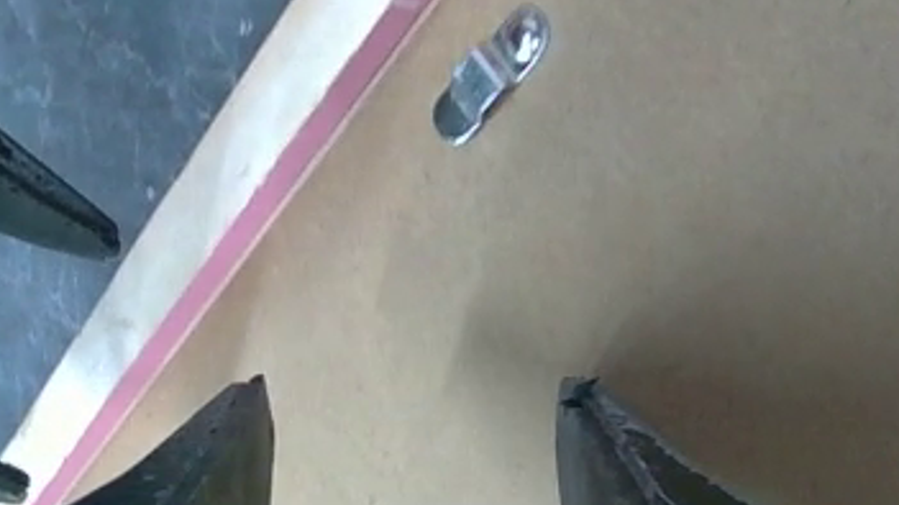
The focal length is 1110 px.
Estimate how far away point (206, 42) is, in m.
0.213
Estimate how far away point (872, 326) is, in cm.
12.8
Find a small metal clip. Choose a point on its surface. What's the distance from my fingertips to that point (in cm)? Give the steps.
Where the fingertips would meet: at (412, 405), depth ≈ 15.0 cm
Small metal clip: at (500, 60), depth ≈ 15.5 cm
Ahead = object depth − fingertip depth = 15.5 − 15.0 = 0.5 cm
Right of the fingertips ≈ 1.2 cm
Down from the fingertips ≈ -4.8 cm
Total distance = √(ahead² + right² + down²) = √(0.5² + 1.2² + (-4.8)²) = 5.0 cm
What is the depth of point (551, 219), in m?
0.156
